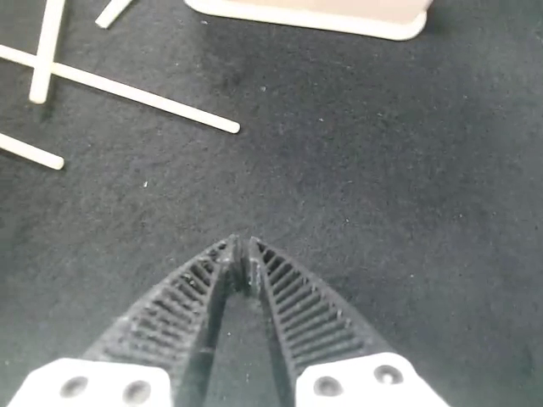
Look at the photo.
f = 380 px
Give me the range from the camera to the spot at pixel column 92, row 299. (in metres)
0.177 m
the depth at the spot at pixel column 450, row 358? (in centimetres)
18.5 cm
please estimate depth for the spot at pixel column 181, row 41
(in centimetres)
22.0 cm
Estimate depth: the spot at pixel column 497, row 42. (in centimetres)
24.2 cm
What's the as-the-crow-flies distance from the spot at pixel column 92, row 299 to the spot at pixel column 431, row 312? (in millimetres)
161 mm
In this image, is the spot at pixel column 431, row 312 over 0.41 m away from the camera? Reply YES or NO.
NO
